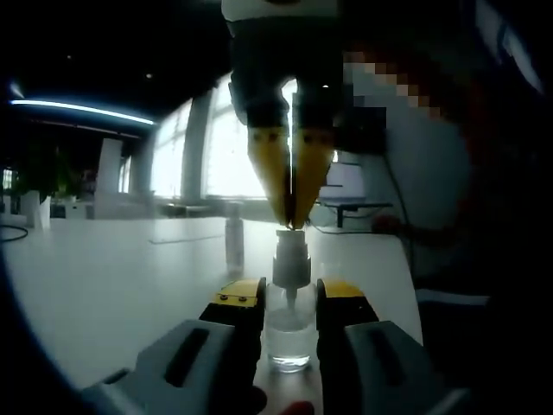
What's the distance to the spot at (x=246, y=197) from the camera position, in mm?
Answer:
1813 mm
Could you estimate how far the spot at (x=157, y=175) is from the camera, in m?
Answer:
2.894 m
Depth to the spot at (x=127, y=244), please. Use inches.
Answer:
14.3 in
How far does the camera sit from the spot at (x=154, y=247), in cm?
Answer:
38.2 cm
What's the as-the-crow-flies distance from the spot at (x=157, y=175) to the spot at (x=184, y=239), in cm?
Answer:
321.8 cm
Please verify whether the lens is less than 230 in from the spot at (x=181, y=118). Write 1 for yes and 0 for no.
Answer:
1
